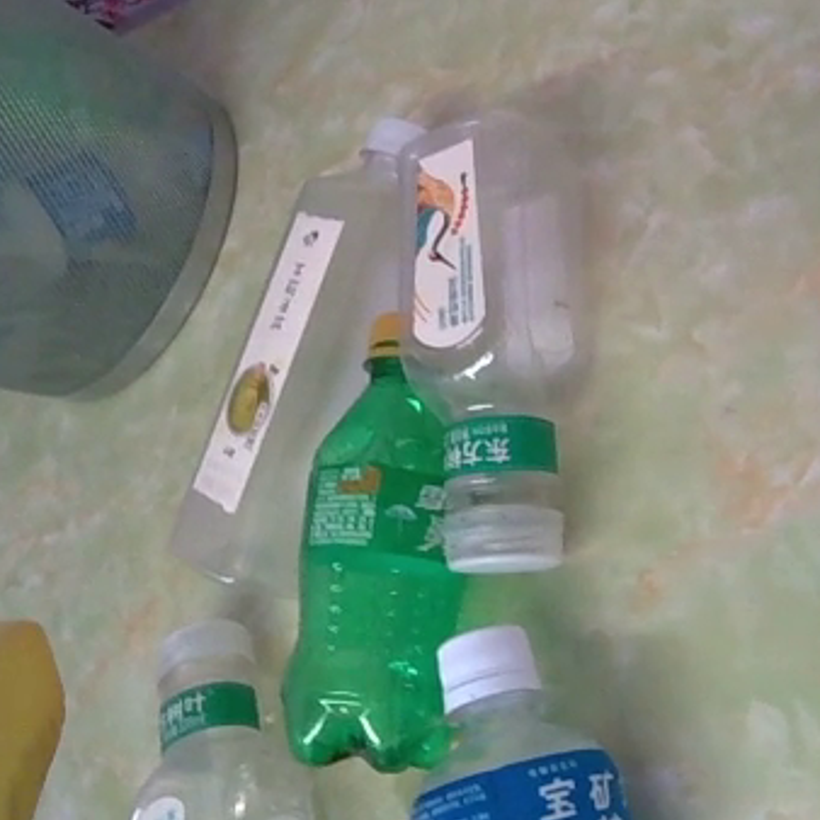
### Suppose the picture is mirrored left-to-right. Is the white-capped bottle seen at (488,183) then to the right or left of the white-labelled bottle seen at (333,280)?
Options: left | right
left

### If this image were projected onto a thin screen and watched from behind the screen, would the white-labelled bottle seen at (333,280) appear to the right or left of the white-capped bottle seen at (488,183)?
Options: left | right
right

